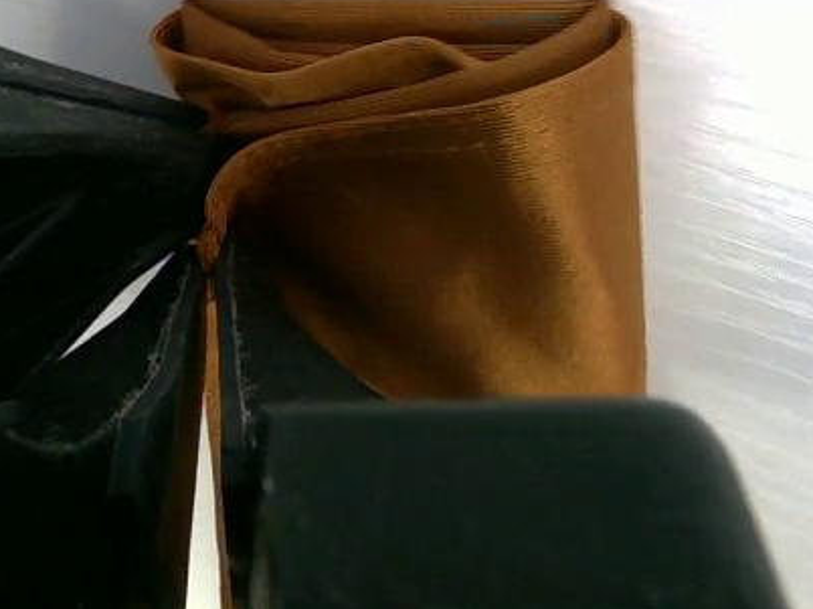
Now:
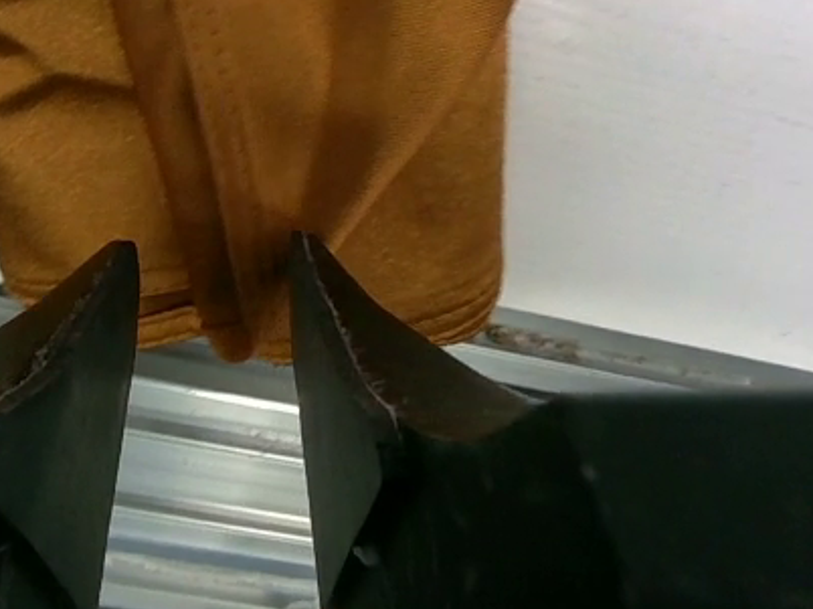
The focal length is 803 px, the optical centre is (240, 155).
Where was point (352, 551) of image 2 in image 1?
on the gripper
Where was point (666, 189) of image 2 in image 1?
out of view
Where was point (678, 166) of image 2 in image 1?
out of view
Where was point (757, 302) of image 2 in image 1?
out of view
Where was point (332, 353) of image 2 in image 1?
on the gripper
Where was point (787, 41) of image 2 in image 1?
out of view
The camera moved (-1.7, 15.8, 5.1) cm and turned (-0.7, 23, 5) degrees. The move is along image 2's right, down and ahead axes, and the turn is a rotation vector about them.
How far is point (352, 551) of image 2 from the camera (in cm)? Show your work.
Same point in image 1: it moves with the camera, so can't triangulate
Estimated depth: about 6.8 cm
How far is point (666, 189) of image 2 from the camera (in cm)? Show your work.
Same point in image 1: out of view, so can't triangulate
Estimated depth: about 17.5 cm
